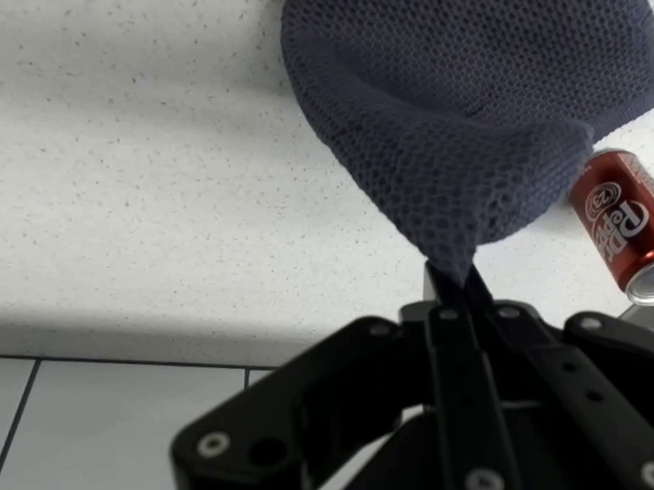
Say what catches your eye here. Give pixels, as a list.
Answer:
- dark grey-blue waffle-weave cloth (464, 137)

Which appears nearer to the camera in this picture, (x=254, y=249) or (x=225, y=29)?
(x=225, y=29)

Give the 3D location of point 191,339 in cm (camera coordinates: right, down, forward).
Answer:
(-13.5, 9.4, 50.9)

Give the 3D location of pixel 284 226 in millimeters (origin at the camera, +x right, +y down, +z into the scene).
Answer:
(-34, -15, 400)

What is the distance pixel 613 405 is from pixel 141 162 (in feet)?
1.071

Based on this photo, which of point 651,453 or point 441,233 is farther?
point 441,233

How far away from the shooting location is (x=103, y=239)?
398 mm

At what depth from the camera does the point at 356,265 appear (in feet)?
1.443

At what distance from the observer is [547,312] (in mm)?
515

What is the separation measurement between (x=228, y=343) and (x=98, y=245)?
173 mm

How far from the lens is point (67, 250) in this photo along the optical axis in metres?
0.406

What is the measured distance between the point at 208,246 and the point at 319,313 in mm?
137

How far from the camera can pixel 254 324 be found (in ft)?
1.633

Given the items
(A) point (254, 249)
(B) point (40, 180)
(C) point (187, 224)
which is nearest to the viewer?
(B) point (40, 180)

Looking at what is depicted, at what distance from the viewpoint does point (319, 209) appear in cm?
38.7

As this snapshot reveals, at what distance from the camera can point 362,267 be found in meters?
0.444

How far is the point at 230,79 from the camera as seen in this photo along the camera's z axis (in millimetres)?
303

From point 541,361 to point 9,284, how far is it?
1.490ft
